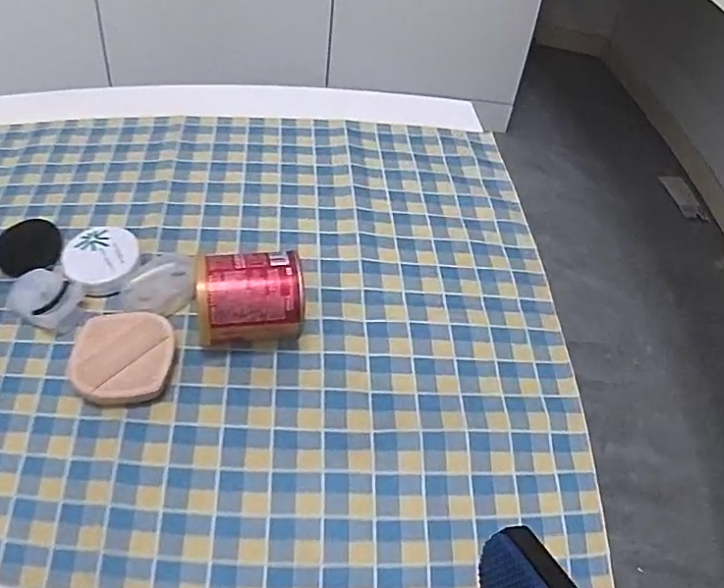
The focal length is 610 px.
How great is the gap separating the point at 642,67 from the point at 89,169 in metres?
1.756

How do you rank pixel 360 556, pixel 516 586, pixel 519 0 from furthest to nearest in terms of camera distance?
pixel 519 0 > pixel 360 556 > pixel 516 586

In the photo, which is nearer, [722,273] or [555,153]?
[722,273]

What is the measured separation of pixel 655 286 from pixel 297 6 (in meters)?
0.918

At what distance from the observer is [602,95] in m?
1.691

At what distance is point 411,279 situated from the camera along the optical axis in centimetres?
44.3

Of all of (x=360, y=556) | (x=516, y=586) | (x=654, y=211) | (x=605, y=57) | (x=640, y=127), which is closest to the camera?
(x=516, y=586)

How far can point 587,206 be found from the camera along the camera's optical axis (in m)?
1.305

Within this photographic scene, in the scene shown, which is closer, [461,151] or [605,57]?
[461,151]

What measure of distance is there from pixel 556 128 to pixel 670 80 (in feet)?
1.513

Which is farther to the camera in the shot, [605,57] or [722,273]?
[605,57]

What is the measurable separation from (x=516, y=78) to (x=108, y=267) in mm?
1177

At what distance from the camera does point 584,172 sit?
1390mm

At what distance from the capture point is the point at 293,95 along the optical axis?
584 millimetres

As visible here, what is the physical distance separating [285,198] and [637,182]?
1.225 meters

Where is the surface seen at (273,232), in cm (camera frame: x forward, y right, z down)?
(45.3, -6.6, -4.7)

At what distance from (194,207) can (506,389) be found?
0.269 metres

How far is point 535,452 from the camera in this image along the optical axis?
367 millimetres

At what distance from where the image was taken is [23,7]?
100.6cm

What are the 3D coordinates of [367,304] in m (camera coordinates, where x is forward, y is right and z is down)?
(0.421, 0.004, 0.007)

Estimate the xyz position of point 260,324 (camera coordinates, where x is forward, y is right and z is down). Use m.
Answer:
(0.355, -0.059, 0.018)

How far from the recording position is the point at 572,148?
144.9 cm

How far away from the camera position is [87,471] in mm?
311
